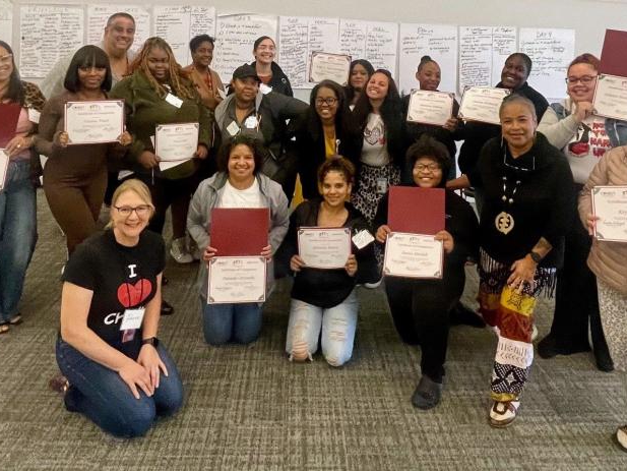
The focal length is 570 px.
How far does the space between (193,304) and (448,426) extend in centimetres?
192

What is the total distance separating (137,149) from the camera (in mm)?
3561

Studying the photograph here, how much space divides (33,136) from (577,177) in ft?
9.63

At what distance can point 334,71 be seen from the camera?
4548mm

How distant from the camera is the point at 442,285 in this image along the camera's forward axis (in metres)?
2.77

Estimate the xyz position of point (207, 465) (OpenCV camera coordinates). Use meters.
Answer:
(-0.41, 0.90, 2.23)

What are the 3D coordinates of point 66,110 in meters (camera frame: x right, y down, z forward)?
(-1.33, -0.67, 3.10)

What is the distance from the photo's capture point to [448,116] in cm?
354

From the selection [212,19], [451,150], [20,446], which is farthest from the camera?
[212,19]

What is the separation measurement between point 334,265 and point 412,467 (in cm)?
114

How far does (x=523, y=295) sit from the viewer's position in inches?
96.1

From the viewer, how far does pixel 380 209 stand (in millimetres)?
3014

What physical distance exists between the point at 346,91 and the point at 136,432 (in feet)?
8.05

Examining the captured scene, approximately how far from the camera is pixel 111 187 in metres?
4.89

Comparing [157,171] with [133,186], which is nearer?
[133,186]

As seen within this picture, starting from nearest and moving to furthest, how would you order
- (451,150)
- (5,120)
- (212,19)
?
(5,120) → (451,150) → (212,19)

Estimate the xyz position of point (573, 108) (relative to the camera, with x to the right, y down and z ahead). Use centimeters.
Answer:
(136, -66, 292)

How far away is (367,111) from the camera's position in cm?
350

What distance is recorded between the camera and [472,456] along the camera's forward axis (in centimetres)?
230

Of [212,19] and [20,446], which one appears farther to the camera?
[212,19]

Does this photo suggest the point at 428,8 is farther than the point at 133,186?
Yes

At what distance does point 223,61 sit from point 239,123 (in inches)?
98.7

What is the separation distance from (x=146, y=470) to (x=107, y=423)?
287mm
